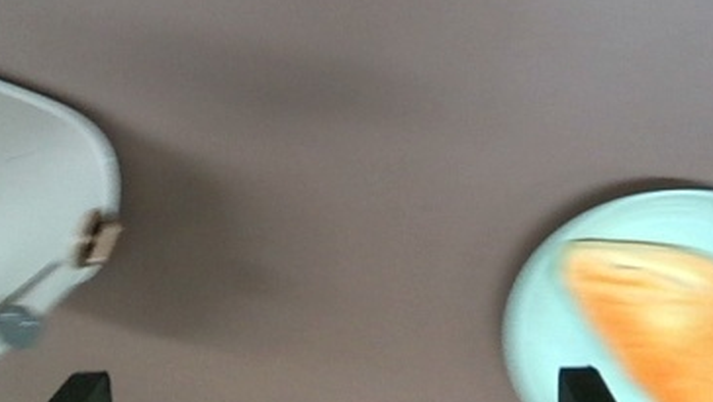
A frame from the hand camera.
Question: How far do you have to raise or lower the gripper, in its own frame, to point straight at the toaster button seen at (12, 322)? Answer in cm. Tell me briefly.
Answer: Move 8.4 centimetres down.

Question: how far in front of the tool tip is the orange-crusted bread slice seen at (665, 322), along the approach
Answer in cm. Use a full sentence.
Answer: The approach-axis offset between the TCP and the orange-crusted bread slice seen at (665, 322) is 26.6 centimetres.

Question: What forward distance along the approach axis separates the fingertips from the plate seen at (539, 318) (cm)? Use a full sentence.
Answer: The forward offset of the plate seen at (539, 318) from the gripper's fingertips along the gripper's pointing direction is 30.8 centimetres.

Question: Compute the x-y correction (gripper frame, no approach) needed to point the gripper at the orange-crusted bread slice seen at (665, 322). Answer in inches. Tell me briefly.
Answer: Shift 6.5 inches right and 4.2 inches down.

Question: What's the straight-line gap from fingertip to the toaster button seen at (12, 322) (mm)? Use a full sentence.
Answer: The toaster button seen at (12, 322) is located 289 millimetres from the end effector's fingertips.

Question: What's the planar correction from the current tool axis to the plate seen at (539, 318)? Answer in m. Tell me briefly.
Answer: Move 0.102 metres right and 0.123 metres down.

